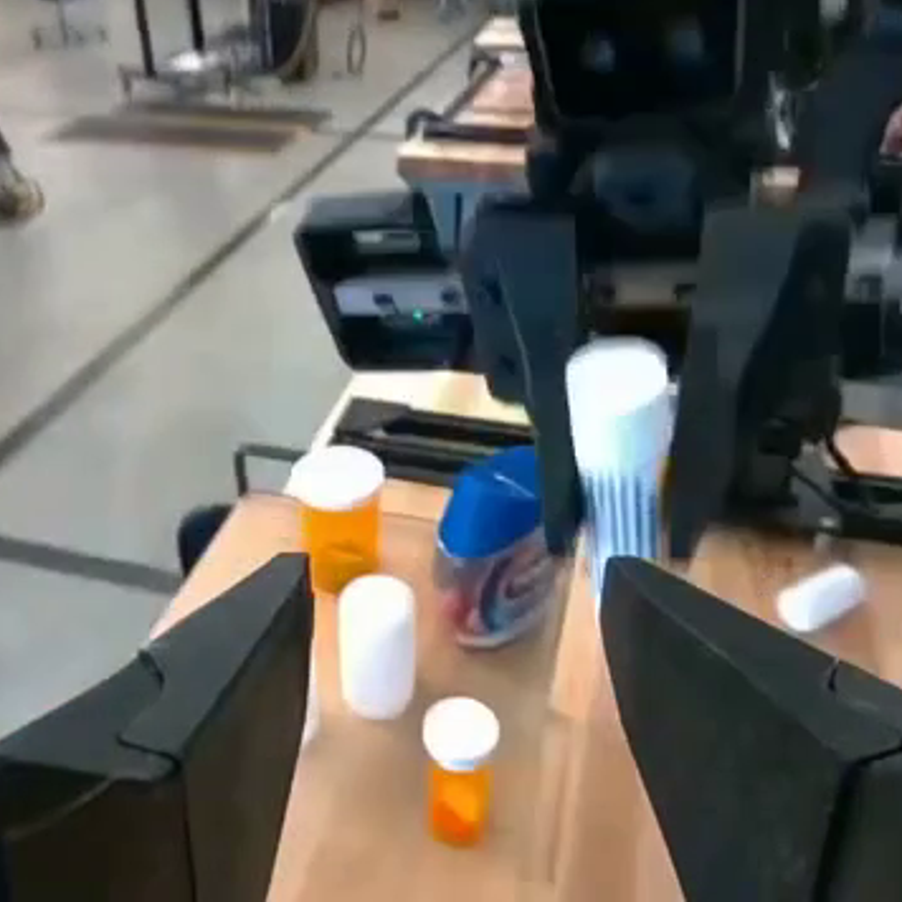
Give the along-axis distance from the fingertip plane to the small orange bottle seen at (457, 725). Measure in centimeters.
14.8
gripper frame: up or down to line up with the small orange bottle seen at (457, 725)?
down
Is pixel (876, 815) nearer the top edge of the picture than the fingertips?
no
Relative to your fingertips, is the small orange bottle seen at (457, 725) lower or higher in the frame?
lower
